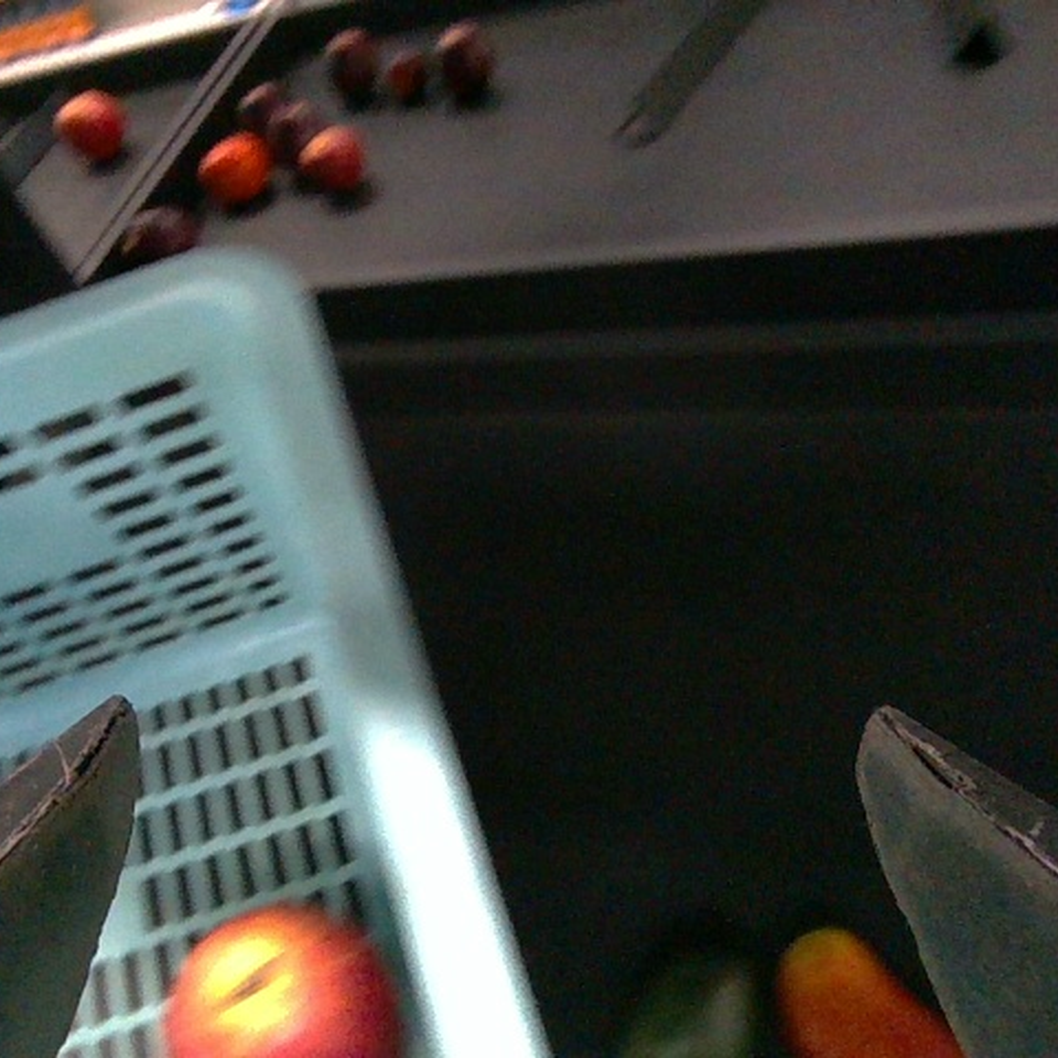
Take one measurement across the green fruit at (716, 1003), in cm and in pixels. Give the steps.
Actual size: about 5.9 cm
Edge pixels: (640, 1003), (763, 1003)
Apparent size = 763 - 640 = 123 px
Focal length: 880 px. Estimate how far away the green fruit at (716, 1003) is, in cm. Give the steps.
Depth = focal length * actual size / apparent size = 880 * 5.9 / 123 = 42.2 cm
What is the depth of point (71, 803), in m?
0.08
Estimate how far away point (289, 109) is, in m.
1.11
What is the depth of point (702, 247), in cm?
71.7
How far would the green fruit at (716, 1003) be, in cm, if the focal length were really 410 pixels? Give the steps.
Depth = focal length * actual size / apparent size = 410 * 5.9 / 123 = 19.7 cm
